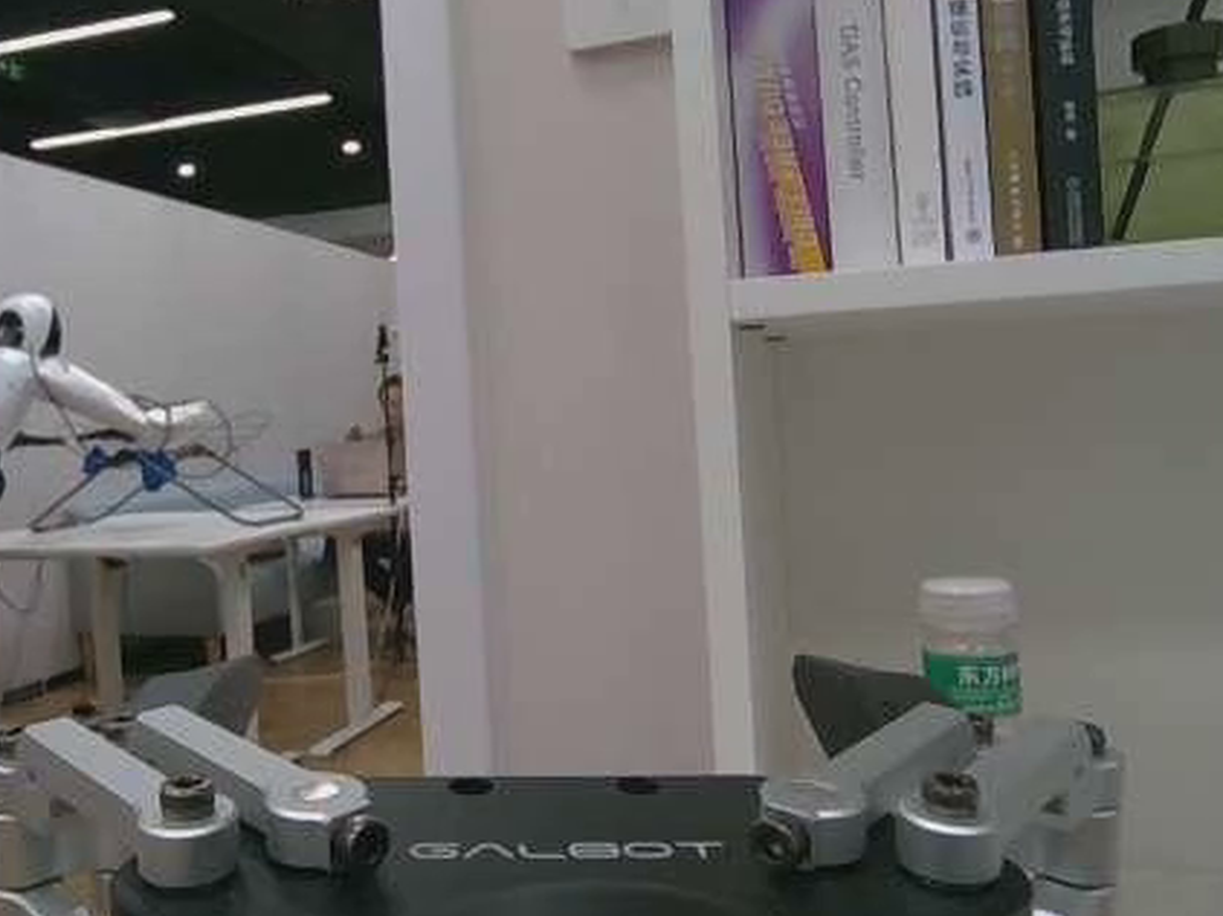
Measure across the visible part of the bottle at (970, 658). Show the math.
Actual size ≈ 3.8 cm
Opposite edges: (922, 661), (1015, 656)
Apparent size = √((1015 - 922)² + (661 - 656)²) = 93 px
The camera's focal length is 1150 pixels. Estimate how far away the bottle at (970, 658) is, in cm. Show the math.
Distance = focal length · actual size / apparent size = 1150 · 3.8 / 93 = 47.0 cm
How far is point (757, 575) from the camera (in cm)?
55.5
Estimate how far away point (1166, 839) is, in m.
0.663
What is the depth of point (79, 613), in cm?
446.9
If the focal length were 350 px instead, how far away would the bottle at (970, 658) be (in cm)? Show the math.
Distance = focal length · actual size / apparent size = 350 · 3.8 / 93 = 14.3 cm
